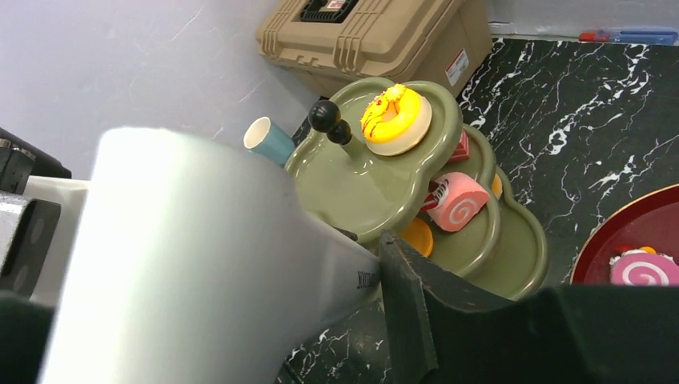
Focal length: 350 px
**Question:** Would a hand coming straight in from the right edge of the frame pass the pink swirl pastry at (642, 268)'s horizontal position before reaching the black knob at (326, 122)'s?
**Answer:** yes

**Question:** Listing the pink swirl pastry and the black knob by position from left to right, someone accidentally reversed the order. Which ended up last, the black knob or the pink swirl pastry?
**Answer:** the black knob

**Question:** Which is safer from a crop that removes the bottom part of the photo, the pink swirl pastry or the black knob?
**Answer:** the black knob

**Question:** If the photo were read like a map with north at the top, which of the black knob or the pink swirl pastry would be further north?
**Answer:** the black knob

